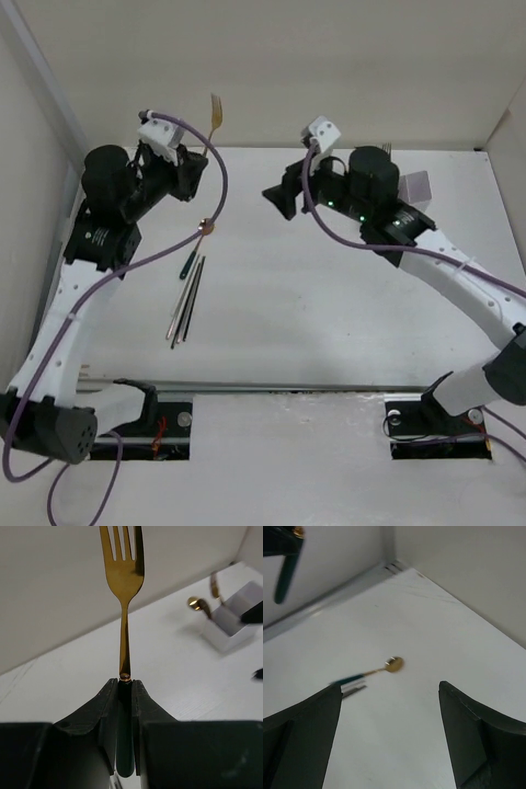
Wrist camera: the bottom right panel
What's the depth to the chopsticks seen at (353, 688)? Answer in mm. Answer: approx. 513 mm
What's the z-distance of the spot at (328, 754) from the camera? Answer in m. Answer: approx. 0.121 m
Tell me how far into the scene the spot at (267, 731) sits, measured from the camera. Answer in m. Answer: approx. 0.070 m
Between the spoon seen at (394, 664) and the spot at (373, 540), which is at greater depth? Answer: the spot at (373, 540)
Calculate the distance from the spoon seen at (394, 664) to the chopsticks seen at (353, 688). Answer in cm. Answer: approx. 11.7 cm
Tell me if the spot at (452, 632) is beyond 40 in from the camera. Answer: no
